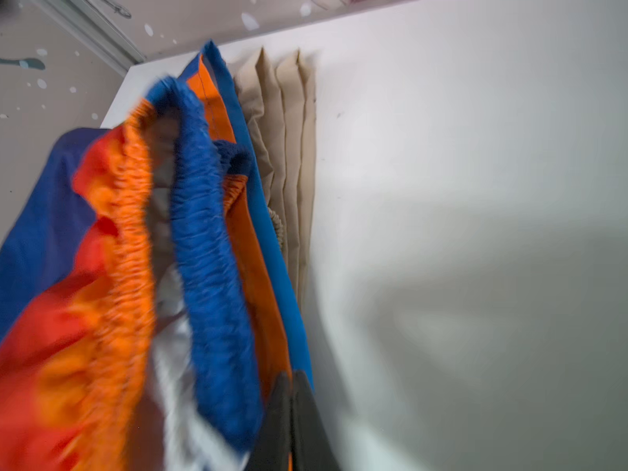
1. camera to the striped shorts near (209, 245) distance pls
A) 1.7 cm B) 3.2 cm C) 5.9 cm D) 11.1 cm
D)
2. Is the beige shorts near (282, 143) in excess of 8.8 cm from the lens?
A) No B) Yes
B)
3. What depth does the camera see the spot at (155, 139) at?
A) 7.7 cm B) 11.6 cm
B)
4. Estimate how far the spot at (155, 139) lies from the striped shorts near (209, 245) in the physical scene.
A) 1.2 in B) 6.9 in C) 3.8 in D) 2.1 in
D)
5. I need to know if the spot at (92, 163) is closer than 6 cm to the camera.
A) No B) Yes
A)
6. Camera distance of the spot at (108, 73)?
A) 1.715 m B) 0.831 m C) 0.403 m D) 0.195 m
C)
